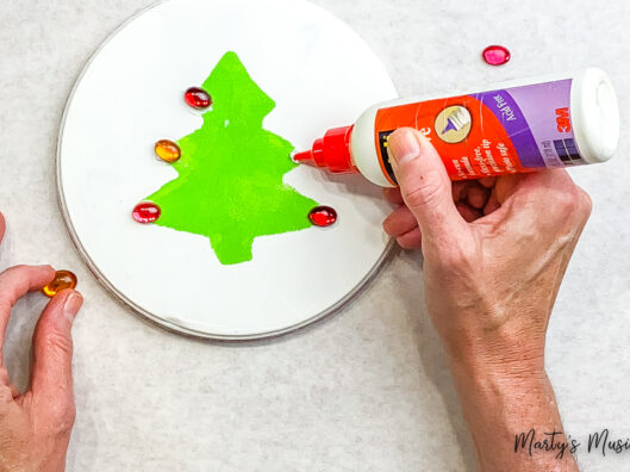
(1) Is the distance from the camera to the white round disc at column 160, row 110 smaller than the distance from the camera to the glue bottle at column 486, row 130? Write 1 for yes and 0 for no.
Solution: 0
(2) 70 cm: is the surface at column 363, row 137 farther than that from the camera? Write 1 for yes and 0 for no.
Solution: 0
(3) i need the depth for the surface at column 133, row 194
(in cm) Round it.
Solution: approx. 55 cm
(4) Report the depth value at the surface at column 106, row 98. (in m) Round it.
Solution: approx. 0.56 m
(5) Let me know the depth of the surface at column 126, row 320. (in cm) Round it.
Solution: approx. 55 cm
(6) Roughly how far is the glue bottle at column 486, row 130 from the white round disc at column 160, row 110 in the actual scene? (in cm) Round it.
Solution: approx. 19 cm
